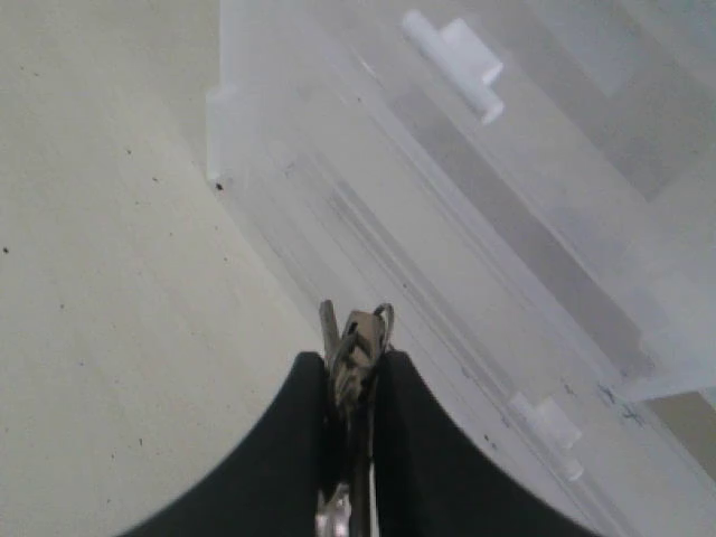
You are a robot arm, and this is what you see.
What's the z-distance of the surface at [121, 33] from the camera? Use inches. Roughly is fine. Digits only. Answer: 12
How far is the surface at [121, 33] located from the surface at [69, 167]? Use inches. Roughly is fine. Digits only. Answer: 4
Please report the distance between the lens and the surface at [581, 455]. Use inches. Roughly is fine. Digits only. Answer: 11
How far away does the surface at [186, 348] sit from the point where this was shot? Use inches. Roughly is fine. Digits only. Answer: 10
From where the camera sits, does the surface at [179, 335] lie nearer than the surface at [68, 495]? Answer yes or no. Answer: no
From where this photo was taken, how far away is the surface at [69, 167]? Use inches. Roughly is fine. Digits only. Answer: 11
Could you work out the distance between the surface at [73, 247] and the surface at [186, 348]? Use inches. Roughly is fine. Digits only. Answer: 3
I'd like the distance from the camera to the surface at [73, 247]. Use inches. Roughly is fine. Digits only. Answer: 10
